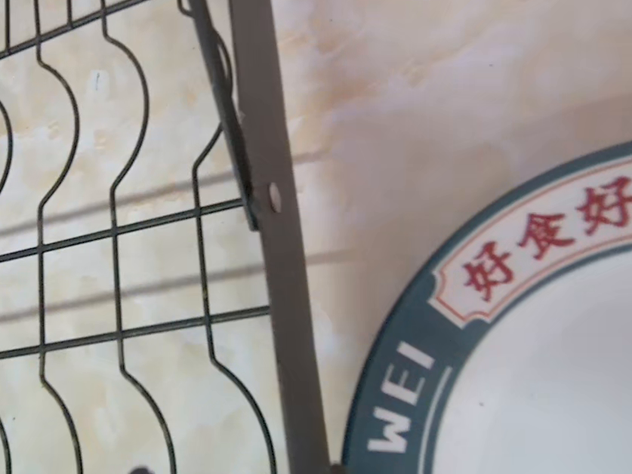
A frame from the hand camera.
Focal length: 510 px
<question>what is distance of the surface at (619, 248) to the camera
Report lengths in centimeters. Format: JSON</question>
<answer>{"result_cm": 16.6}</answer>
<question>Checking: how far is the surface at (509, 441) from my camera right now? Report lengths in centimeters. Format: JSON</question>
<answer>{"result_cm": 16.8}</answer>
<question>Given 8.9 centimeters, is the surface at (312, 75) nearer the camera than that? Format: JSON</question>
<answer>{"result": false}</answer>
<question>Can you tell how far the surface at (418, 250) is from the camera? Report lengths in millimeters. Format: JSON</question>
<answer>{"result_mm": 183}</answer>
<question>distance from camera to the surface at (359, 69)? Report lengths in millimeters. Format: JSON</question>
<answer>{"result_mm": 196}</answer>
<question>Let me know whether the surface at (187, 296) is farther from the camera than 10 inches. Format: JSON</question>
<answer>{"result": false}</answer>
